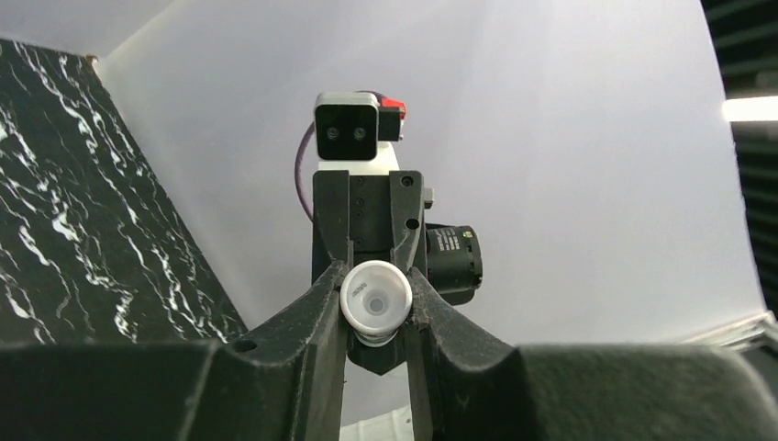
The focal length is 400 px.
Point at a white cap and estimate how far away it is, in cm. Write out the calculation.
Position in the image: (376, 298)
Opposite edges: (356, 267), (396, 330)
Apparent span = sqrt((396 - 356)^2 + (330 - 267)^2) = 75 px
Physical span ≈ 2.2 cm
Distance = focal length * physical span / apparent span = 400 * 2.2 / 75 = 11.7 cm
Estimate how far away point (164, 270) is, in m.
0.669
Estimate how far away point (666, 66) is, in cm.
62.9
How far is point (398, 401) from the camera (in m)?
0.878
